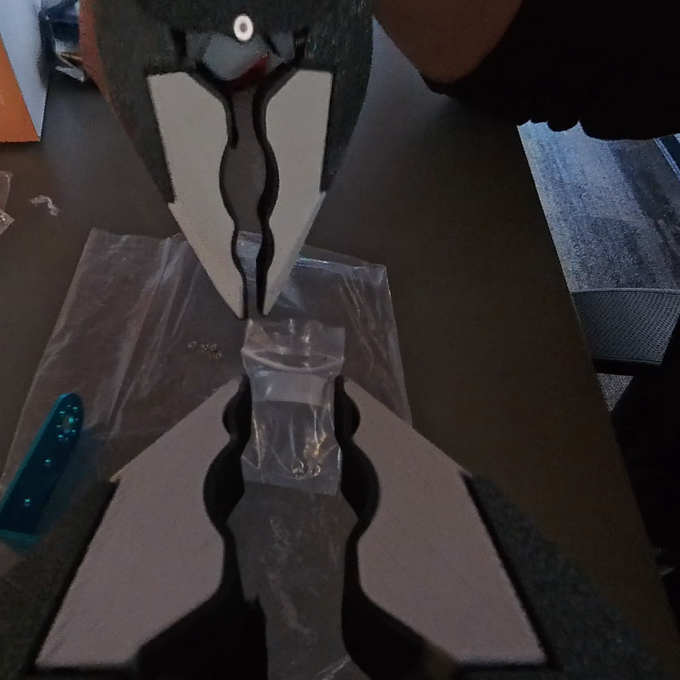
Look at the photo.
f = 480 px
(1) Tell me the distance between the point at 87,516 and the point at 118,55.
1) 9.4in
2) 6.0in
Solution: 2
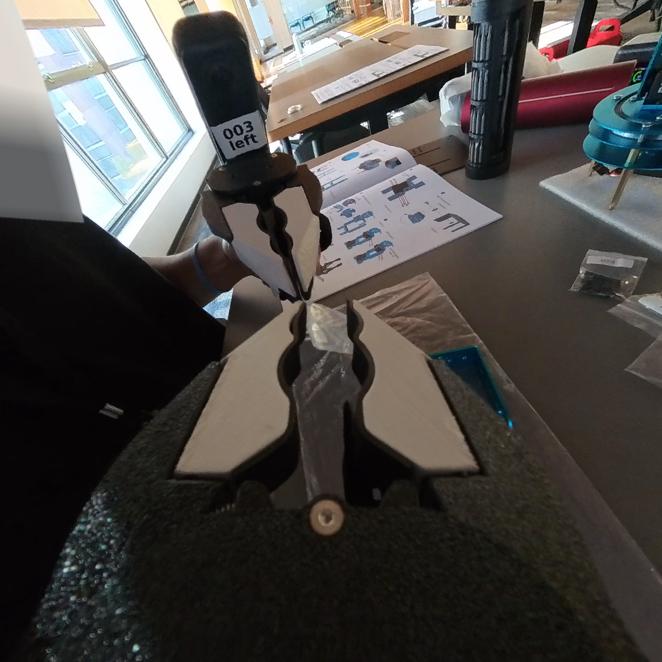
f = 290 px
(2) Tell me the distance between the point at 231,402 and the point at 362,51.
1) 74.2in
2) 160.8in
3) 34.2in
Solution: 1
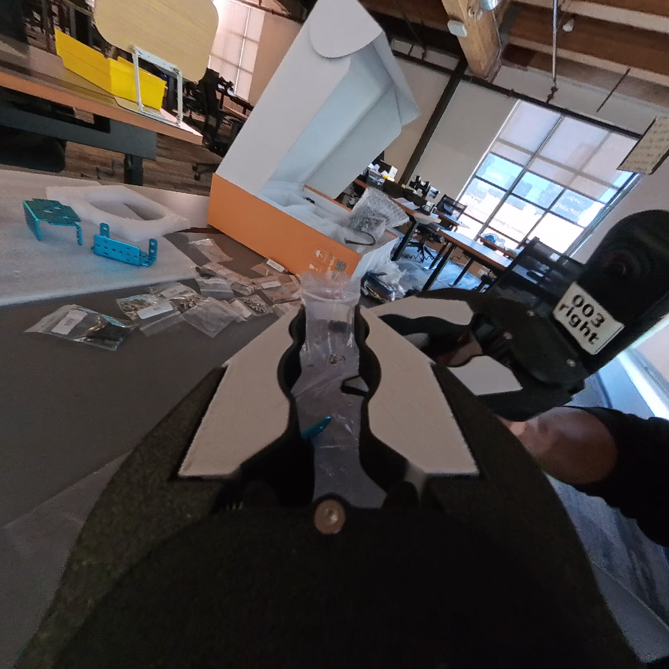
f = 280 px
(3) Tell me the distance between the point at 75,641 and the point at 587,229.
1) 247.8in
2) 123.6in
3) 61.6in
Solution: 1
